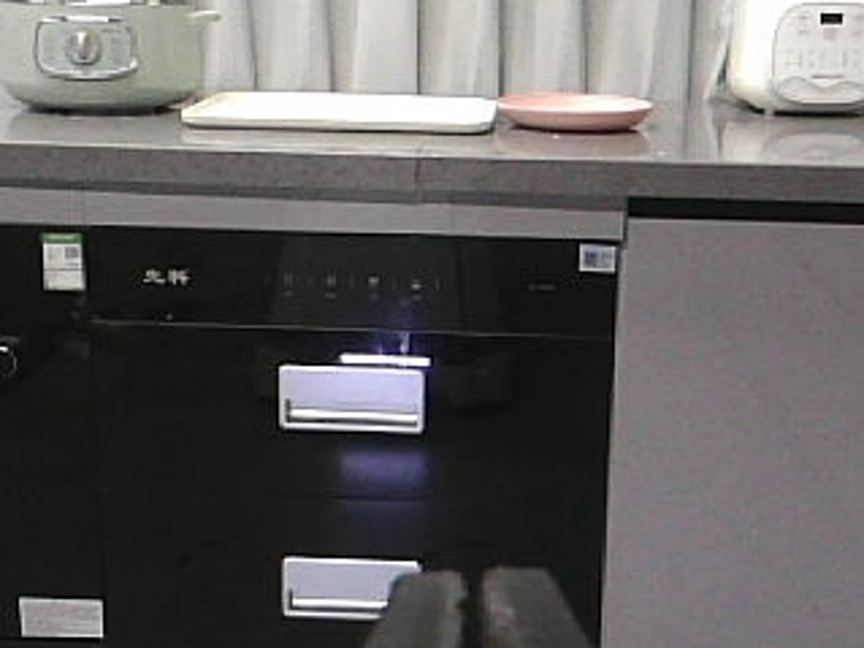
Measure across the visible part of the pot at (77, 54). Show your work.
Physical span ~ 23.9 cm
Edge pixels: (1, 54), (199, 54)
Apparent span = 199 - 1 = 198 px
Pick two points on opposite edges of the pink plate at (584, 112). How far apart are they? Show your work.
Physical span ~ 17.9 cm
Edge pixels: (502, 112), (648, 112)
Apparent span = 648 - 502 = 146 px
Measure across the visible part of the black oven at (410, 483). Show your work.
Physical span ~ 58.3 cm
Edge pixels: (104, 477), (605, 488)
Apparent span = sqrt((605 - 104)**2 + (488 - 477)**2) = 501 px
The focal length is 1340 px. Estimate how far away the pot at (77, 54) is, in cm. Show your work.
Depth = focal length * physical span / apparent span = 1340 * 23.9 / 198 = 161.7 cm
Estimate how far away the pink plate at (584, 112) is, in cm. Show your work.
Depth = focal length * physical span / apparent span = 1340 * 17.9 / 146 = 164.3 cm
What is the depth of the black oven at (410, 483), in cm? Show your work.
Depth = focal length * physical span / apparent span = 1340 * 58.3 / 501 = 155.9 cm
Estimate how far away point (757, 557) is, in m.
1.562
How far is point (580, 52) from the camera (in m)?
2.029
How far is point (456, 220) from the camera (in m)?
1.465
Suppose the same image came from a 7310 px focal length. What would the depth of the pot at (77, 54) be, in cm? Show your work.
Depth = focal length * physical span / apparent span = 7310 * 23.9 / 198 = 882.4 cm
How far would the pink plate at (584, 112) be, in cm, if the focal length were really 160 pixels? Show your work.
Depth = focal length * physical span / apparent span = 160 * 17.9 / 146 = 19.6 cm
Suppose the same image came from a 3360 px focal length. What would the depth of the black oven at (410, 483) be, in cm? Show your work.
Depth = focal length * physical span / apparent span = 3360 * 58.3 / 501 = 391.0 cm
